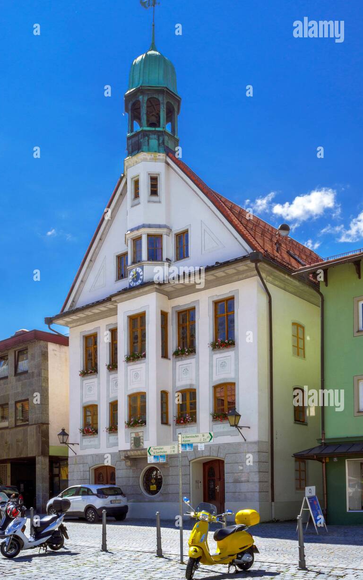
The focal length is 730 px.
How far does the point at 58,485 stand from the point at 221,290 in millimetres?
17601

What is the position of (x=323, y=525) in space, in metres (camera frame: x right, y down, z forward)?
(4.45, 7.41, 22.98)

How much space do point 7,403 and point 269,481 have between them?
1937 cm

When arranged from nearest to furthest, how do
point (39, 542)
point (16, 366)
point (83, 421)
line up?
point (39, 542) → point (83, 421) → point (16, 366)

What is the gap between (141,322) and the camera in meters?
32.9

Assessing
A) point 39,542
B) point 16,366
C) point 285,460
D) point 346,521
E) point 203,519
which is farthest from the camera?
point 16,366

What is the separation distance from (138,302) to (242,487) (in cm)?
950

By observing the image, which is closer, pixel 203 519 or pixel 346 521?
pixel 203 519

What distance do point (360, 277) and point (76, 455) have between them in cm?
1683

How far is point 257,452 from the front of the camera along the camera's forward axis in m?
28.1

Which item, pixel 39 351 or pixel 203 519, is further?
pixel 39 351

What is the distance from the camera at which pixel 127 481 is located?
32155mm

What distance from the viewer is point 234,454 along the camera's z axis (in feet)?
93.9

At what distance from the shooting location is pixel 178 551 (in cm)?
1734

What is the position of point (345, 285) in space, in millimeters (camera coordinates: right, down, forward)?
(6159, -159, 27539)

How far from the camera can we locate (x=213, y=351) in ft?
99.9

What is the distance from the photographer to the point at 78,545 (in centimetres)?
1925

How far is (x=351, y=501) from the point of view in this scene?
25458 mm

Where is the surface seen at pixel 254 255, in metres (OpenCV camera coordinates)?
(2.91, -1.37, 29.09)

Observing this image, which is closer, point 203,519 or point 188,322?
point 203,519

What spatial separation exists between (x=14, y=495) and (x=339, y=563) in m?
21.1

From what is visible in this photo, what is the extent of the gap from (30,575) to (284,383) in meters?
18.6

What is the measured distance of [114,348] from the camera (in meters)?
35.1
